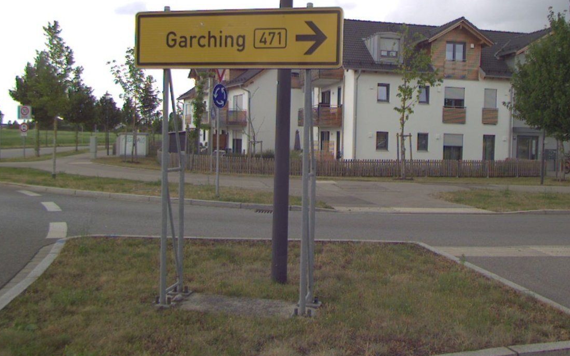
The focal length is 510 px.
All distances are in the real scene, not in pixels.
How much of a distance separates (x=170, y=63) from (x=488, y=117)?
106 ft

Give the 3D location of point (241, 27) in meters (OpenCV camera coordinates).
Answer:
(-0.35, -1.15, 4.03)

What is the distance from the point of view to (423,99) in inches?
1268

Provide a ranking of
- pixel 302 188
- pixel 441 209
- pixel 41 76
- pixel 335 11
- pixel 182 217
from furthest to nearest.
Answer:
pixel 41 76 > pixel 302 188 > pixel 441 209 > pixel 182 217 > pixel 335 11

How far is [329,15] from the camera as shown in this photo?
3.89 metres

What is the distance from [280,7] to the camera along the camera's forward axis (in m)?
3.98

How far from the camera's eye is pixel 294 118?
1725 inches

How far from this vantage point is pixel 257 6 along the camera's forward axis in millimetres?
4017

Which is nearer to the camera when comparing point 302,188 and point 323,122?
point 302,188

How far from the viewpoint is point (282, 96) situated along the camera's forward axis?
142ft

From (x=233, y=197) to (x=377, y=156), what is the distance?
16803 millimetres

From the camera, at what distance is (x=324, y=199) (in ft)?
42.9

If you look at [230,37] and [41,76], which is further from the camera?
[41,76]

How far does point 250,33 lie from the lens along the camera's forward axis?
13.2ft

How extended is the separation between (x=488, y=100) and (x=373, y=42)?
8.66 m

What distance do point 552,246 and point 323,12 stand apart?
5.53 metres

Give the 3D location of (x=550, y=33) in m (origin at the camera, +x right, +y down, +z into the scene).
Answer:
(9.68, -5.07, 18.20)

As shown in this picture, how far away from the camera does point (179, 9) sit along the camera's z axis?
4.16 m

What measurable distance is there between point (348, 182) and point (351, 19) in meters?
15.2

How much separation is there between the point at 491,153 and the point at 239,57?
3242cm

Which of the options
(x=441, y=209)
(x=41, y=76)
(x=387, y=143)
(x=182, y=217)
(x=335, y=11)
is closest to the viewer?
(x=335, y=11)

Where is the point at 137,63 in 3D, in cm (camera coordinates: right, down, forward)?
(-123, -93, 429)
